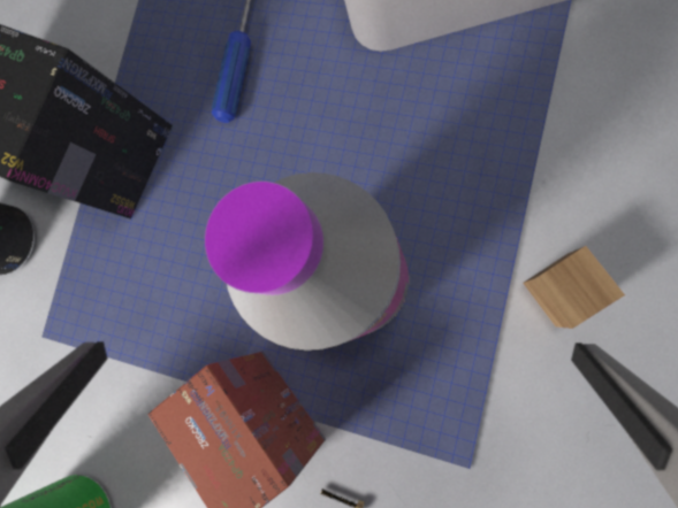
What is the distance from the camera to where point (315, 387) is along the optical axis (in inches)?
11.30

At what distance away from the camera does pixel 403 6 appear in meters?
0.265

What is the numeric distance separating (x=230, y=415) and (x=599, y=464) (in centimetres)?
20.6

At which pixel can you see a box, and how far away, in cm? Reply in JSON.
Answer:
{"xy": [237, 436], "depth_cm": 21.2}

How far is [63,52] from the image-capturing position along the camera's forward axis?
232mm

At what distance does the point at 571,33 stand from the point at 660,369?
209mm

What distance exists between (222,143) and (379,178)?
4.49 inches

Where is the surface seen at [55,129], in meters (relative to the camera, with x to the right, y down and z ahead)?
(-0.151, -0.067, 0.244)

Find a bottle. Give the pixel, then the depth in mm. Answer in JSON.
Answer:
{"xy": [288, 249], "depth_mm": 118}

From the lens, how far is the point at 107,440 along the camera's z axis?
311 mm

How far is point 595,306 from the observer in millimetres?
236

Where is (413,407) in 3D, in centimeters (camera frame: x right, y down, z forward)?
(4.5, 9.3, 27.5)

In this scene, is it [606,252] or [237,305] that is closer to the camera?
[237,305]

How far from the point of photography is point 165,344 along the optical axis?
12.19 inches

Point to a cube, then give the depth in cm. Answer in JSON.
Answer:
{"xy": [573, 289], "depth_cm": 23.9}

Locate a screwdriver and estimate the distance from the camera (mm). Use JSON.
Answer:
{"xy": [233, 70], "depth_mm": 308}

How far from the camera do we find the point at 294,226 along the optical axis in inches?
4.68

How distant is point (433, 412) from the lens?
0.272 m

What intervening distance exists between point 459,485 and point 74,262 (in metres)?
0.301

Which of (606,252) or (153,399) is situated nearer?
(606,252)

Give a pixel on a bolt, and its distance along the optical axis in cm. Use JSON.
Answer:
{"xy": [344, 501], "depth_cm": 27.3}
